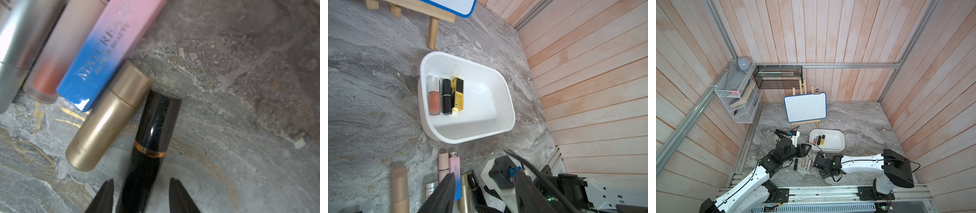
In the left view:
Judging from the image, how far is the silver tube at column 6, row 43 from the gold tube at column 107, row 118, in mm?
~63 millimetres

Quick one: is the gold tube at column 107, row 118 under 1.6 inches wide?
yes

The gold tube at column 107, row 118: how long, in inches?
Somewhere around 2.5 inches.

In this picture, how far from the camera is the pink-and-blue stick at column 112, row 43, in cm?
Somewhere near 7.7 centimetres.

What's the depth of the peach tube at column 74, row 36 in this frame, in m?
The depth is 0.080 metres.

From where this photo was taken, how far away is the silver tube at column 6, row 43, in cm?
About 8.0 centimetres from the camera.

